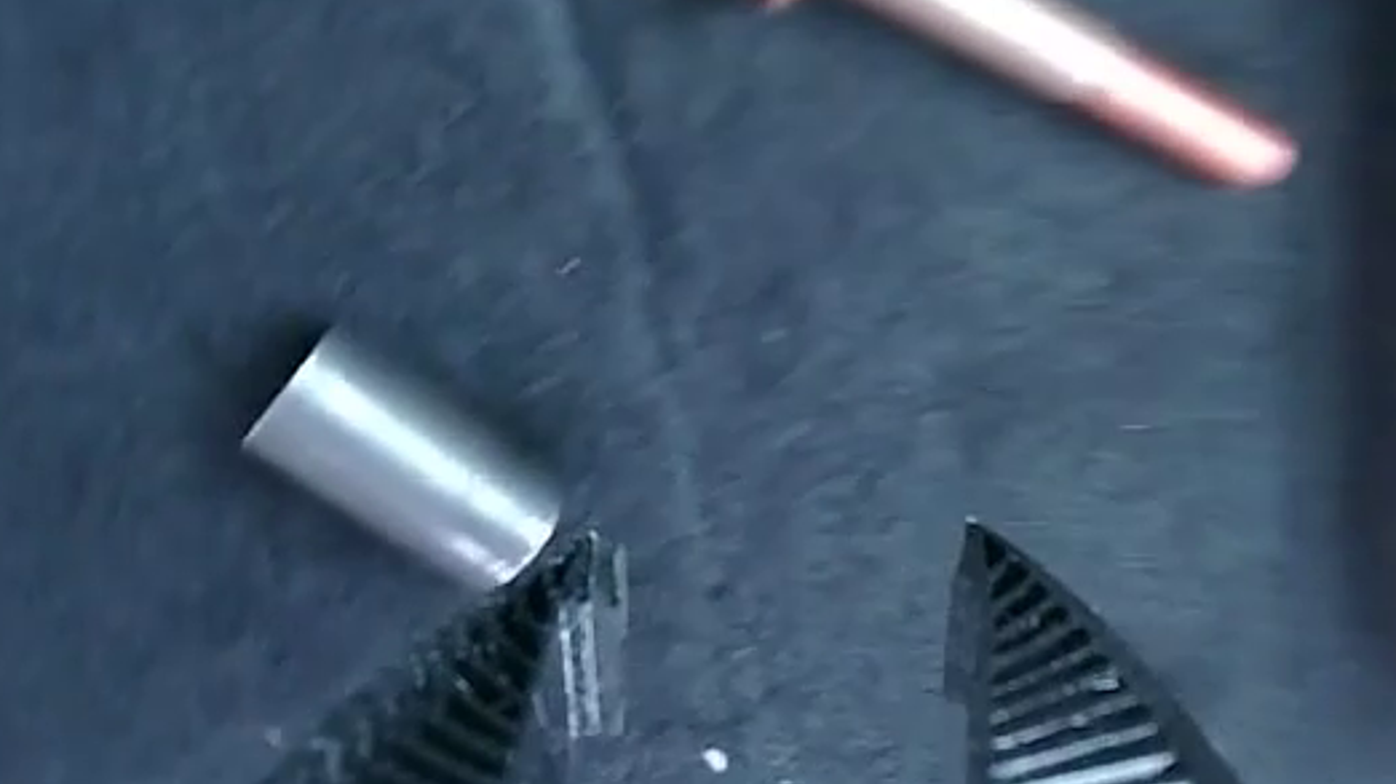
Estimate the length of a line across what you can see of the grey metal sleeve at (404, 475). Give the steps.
Actual size: about 1.9 cm
Edges: (371, 529), (451, 402)
Size in pixels = sqrt((451 - 371)^2 + (529 - 402)^2) = 150 px
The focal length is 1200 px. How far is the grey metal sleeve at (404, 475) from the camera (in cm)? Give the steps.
Depth = focal length * actual size / size in pixels = 1200 * 1.9 / 150 = 15.2 cm
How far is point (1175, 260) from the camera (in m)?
0.162
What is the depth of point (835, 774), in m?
0.190
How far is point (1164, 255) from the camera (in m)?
0.162
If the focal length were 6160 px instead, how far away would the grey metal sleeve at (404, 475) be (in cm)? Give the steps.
Depth = focal length * actual size / size in pixels = 6160 * 1.9 / 150 = 78.0 cm
